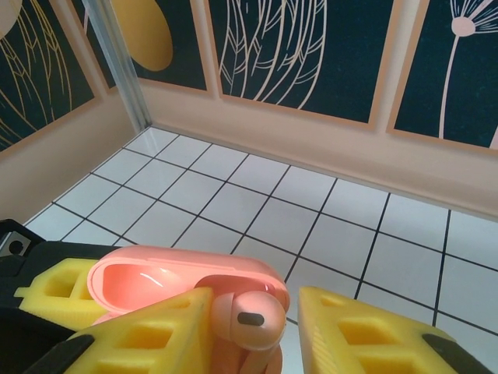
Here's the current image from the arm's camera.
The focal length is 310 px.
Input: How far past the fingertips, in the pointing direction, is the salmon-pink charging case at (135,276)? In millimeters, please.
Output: Something like 7 millimeters.
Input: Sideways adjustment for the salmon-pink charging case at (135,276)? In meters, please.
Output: It's 0.038 meters left.
